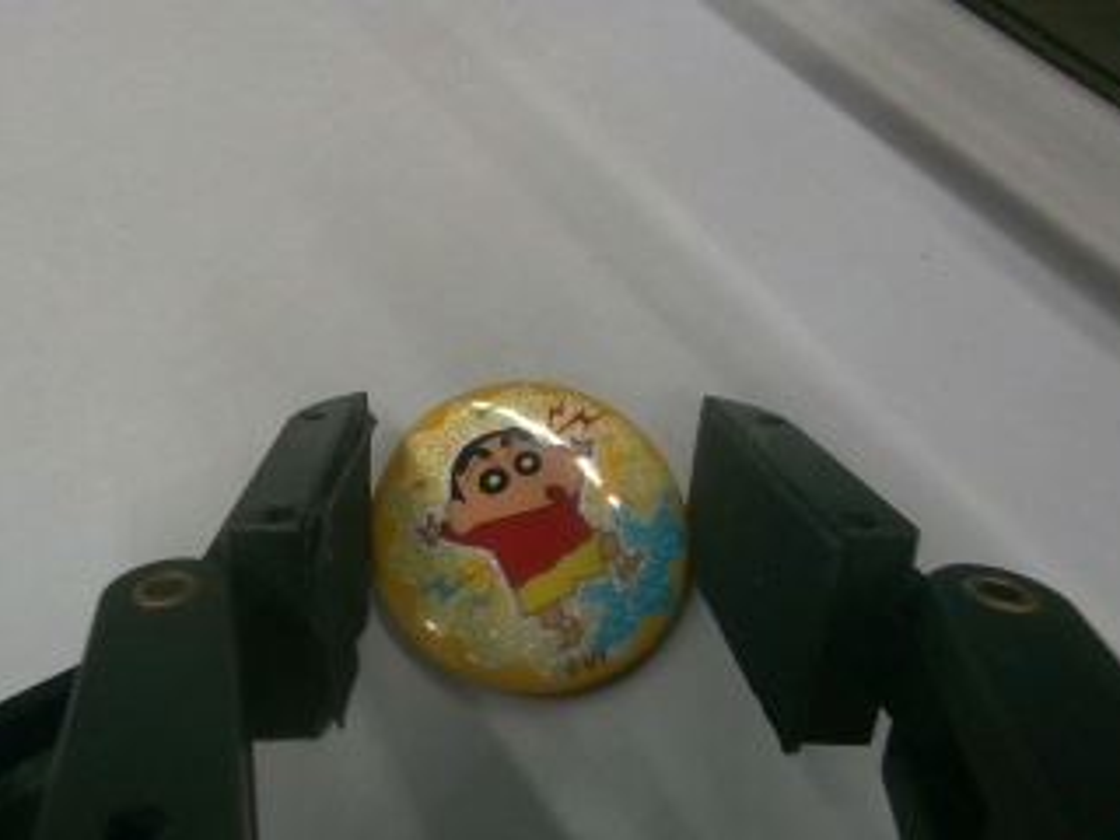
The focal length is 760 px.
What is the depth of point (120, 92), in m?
0.149
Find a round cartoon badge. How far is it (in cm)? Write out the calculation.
Pixel: (526, 495)
Endpoints: (376, 537), (684, 537)
Size in the image = 684 - 376 = 308 px
Real size ≈ 3.6 cm
Depth = focal length × real size / size in the image = 760 × 3.6 / 308 = 8.9 cm
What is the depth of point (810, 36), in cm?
16.4
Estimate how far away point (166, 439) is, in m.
0.115
